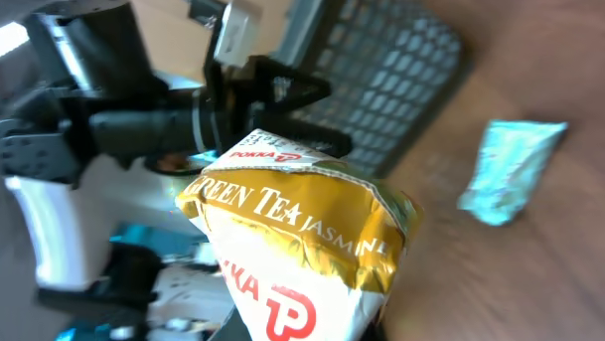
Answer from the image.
A straight line from the spot at 120,67 to the carton at 299,236 would be 22.3 cm long.
The estimated depth of the carton at 299,236 from the camera is 6.2 cm.
The spot at 444,159 lies at roughly 51.3 cm from the camera.
The estimated distance from the spot at 259,259 to the spot at 428,214 is 49.3 cm.
